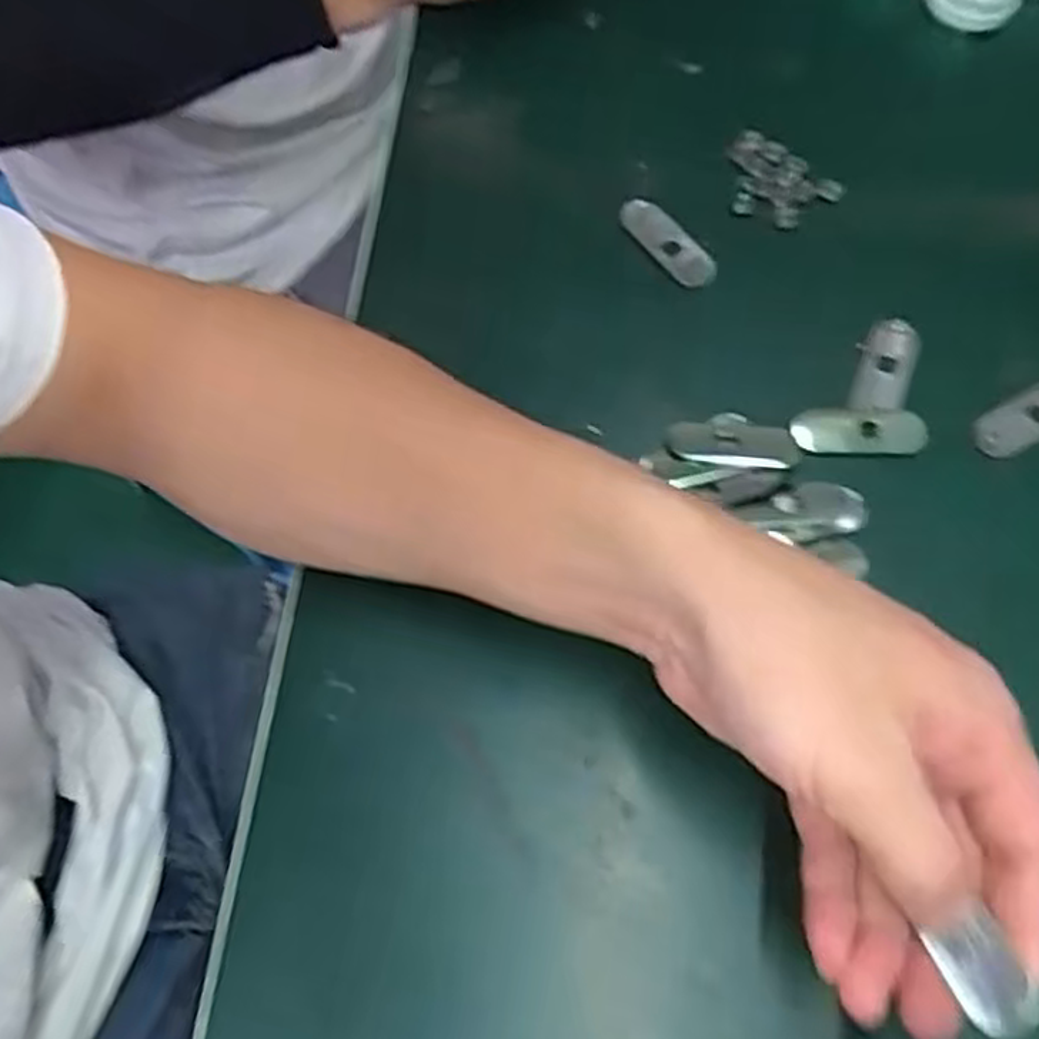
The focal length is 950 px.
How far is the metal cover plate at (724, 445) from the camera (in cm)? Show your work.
Edges: (665, 442), (798, 448)
Physical size: about 5.2 cm
Apparent size = sqrt((798 - 665)^2 + (448 - 442)^2) = 133 px
Depth = focal length * physical size / apparent size = 950 * 5.2 / 133 = 37.1 cm
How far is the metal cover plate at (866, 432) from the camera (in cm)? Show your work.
Edges: (789, 431), (928, 433)
Physical size: about 5.4 cm
Apparent size = sqrt((928 - 789)^2 + (433 - 431)^2) = 139 px
Depth = focal length * physical size / apparent size = 950 * 5.4 / 139 = 36.9 cm
